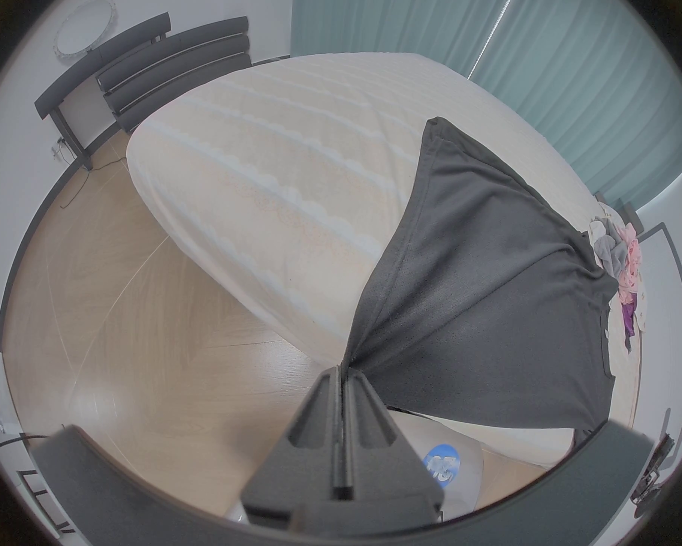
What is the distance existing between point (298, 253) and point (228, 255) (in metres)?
0.075

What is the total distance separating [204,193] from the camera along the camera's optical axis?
0.548 ft

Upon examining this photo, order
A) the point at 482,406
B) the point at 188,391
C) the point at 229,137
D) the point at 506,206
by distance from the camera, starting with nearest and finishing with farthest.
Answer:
1. the point at 482,406
2. the point at 229,137
3. the point at 506,206
4. the point at 188,391

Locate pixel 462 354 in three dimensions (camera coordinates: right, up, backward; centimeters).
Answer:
(11.7, -7.8, -15.9)

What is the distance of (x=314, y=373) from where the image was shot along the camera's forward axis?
50.7cm

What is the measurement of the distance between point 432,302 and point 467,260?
0.207 feet

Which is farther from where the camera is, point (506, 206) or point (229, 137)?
point (506, 206)

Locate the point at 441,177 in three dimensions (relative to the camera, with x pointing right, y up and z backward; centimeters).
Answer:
(12.1, 11.6, -20.4)

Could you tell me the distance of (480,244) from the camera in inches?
7.18

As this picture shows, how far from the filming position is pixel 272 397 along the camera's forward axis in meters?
0.462

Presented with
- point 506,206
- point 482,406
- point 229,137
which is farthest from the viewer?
point 506,206

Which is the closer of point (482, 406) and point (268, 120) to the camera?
point (482, 406)

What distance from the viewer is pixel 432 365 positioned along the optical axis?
0.152 metres

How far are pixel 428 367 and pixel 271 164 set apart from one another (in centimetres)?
24.8

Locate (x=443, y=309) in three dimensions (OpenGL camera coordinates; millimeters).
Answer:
(89, -32, -156)

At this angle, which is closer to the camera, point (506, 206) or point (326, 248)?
point (326, 248)

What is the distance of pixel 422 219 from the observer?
6.94 inches

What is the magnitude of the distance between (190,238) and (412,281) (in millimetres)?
277

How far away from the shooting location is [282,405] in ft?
1.508

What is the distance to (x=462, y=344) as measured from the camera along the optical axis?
16.1 cm

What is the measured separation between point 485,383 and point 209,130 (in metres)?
0.442

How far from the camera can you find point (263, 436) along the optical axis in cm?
42.0

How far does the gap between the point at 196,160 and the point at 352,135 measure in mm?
194
